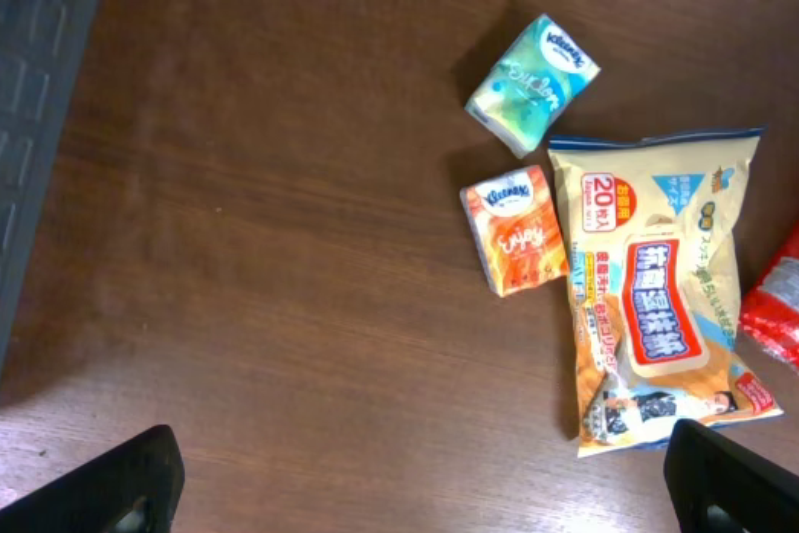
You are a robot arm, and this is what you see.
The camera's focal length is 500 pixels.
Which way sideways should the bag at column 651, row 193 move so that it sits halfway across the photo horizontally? left
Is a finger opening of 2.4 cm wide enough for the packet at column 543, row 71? Nope.
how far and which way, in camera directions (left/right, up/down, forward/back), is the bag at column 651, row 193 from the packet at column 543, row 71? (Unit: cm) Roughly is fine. right 7, down 7, forward 1
